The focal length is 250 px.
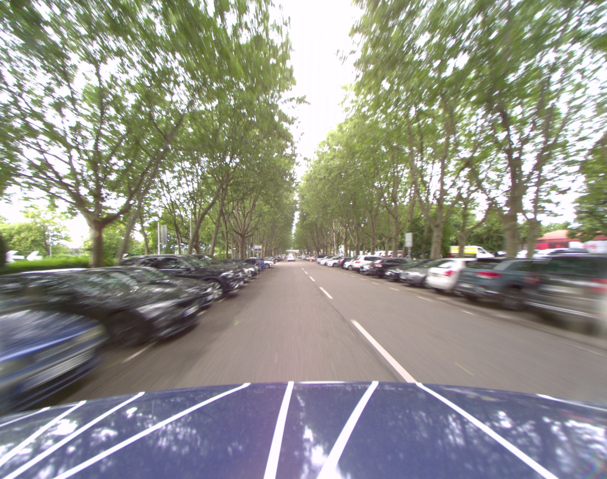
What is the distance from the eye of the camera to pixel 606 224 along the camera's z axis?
32.7m

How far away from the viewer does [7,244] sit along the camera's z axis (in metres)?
13.6

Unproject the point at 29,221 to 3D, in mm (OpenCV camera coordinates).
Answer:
(-67220, -4329, 58186)

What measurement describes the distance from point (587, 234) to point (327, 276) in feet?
125

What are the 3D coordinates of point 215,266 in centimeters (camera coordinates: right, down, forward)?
(-435, 132, 1201)

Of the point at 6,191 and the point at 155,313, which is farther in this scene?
the point at 6,191

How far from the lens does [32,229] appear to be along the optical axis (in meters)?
56.4

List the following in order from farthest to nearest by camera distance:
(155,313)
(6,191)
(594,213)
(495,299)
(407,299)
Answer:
1. (594,213)
2. (6,191)
3. (407,299)
4. (495,299)
5. (155,313)

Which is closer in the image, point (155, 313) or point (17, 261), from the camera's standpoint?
point (155, 313)

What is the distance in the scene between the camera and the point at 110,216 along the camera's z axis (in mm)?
22200

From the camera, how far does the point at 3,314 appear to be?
125 inches

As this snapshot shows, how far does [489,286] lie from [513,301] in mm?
641

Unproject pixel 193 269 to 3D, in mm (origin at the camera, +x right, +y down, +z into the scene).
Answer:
(-4049, 1105, 8839)

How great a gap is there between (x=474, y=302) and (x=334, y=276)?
441 inches

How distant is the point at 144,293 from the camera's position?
17.0 ft

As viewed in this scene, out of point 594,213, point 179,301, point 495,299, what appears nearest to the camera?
point 179,301

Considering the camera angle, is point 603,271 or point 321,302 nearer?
point 603,271

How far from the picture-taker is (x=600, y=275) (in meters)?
4.95

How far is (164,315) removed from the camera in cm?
434

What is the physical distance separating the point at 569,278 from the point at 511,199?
28.2 ft

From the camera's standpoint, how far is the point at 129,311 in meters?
4.11

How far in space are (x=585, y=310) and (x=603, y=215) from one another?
39.2 metres

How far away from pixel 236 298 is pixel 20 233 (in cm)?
7915
